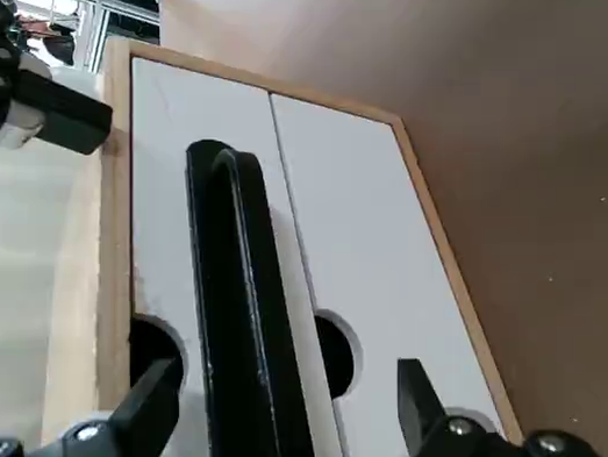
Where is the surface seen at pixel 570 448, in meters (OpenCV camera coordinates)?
(0.054, 0.045, 0.091)

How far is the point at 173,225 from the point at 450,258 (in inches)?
6.81

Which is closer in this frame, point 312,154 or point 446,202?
point 312,154

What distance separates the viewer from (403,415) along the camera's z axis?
0.130m

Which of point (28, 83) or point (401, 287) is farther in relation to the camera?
point (401, 287)

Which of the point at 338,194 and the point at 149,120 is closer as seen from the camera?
the point at 149,120

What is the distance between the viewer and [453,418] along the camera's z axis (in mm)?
104

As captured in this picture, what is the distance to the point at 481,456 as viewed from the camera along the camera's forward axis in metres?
0.092

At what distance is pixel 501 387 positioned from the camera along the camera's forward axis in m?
0.250

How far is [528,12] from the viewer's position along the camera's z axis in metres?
0.257

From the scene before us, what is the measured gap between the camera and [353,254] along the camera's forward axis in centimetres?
24.7

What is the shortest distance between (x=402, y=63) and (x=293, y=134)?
133mm

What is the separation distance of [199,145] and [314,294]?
0.093 meters

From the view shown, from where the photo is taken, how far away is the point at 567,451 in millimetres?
91

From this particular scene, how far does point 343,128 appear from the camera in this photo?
0.301m

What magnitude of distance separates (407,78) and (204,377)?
269 millimetres

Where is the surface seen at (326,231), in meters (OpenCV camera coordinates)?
(0.012, 0.002, 0.245)
